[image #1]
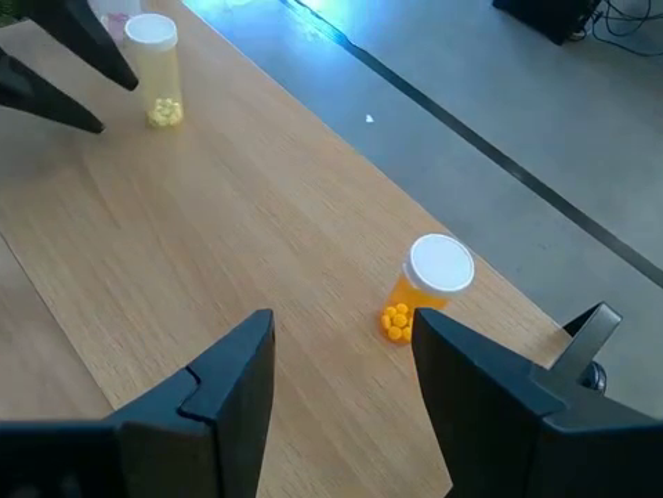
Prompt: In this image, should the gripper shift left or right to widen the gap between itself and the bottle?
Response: left

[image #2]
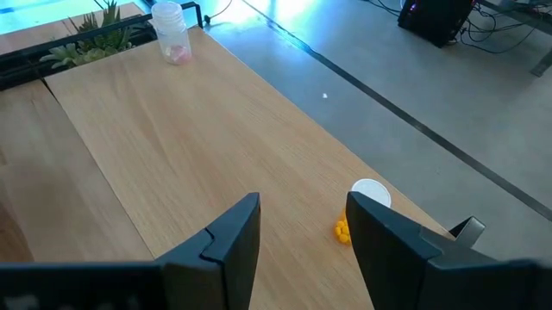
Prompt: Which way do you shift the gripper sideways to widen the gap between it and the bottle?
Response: right

